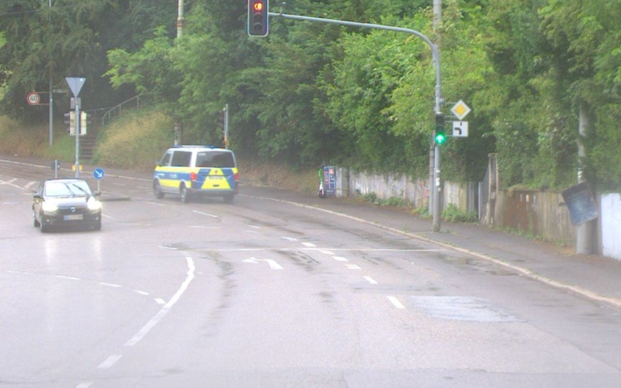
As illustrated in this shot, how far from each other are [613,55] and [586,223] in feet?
20.6

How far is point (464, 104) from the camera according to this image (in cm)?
5731

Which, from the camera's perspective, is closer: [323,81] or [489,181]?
[489,181]

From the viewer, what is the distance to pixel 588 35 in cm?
4252

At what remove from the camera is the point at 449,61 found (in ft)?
203

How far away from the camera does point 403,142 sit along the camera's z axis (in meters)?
67.3

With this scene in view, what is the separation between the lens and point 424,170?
66021 millimetres

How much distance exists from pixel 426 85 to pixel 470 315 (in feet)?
118

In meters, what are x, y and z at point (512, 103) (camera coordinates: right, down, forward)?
(5.49, -2.46, 54.40)

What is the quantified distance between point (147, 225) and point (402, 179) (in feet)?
44.5

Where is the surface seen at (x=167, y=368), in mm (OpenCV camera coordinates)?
(-1319, 1595, 18450)

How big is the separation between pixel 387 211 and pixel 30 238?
1319 cm

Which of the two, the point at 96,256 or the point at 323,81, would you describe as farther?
the point at 323,81

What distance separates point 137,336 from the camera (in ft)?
74.4

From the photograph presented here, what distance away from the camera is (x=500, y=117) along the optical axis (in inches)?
2270

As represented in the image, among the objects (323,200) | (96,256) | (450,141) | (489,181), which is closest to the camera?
(96,256)

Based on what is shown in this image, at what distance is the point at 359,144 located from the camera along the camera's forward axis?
7299 cm

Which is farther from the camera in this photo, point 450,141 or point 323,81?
point 323,81

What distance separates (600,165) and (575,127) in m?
3.64

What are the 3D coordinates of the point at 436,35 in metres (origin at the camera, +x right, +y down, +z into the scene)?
(4.10, -5.11, 65.20)

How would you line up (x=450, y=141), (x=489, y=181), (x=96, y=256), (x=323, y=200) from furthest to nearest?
(x=323, y=200), (x=489, y=181), (x=450, y=141), (x=96, y=256)

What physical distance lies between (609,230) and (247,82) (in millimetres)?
37727

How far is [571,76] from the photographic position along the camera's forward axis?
42875mm
